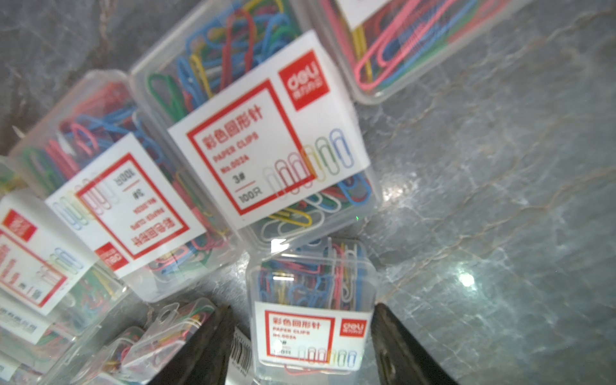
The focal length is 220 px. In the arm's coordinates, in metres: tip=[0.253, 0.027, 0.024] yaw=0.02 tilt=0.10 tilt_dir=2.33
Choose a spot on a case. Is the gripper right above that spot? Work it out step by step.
Case: at (414, 32)
Where the gripper would land: (303, 314)
Gap right in the picture ≈ 0.027 m
Gap up in the picture ≈ 0.096 m
Picture right, in the arm's axes = (cos(yaw), sin(yaw)) = (cos(0.02), sin(0.02)) = (1.000, 0.020)
Picture up, in the arm's axes = (-sin(yaw), cos(yaw)) = (-0.020, 1.000)
Move = gap right × picture right + gap up × picture up = 0.027 × (1.000, 0.020) + 0.096 × (-0.020, 1.000) = (0.025, 0.097) m
Goal = tip + move = (0.253, 0.027) + (0.025, 0.097) = (0.278, 0.124) m
Length of the move = √(0.025² + 0.097²) = 0.100 m
Lined up (within 0.02 m)? 0.100 ≥ 0.02, so no
